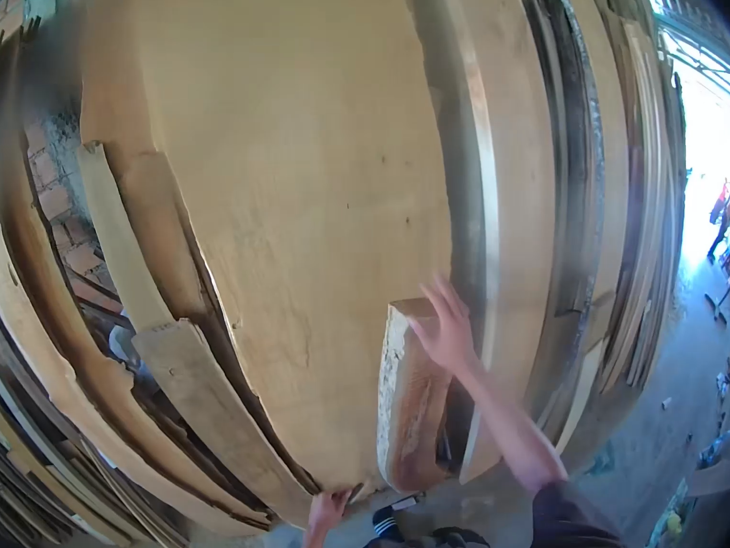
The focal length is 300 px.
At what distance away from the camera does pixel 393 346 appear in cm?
61.7

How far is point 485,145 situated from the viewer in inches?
20.26

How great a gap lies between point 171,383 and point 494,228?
2.622 ft

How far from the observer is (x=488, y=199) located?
571 mm

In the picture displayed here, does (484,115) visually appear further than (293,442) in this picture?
No

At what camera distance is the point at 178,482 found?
2.237 feet

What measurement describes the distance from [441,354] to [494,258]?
273 millimetres

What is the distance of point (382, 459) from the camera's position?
85.1 centimetres

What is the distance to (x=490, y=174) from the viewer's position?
1.771ft

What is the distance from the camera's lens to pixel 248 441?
0.677 m

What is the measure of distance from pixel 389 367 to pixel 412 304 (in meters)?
0.151

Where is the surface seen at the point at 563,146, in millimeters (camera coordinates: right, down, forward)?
(568, -364, 641)

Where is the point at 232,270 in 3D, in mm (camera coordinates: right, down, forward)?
(-218, -7, 452)

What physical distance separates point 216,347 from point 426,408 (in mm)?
573

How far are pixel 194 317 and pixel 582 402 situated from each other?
153.3cm

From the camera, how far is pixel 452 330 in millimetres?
462

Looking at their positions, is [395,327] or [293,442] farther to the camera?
[293,442]

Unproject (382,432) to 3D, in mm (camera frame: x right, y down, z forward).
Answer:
(57, 455, 767)

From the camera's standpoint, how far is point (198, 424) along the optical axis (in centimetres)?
59.3

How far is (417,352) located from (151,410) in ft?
2.476
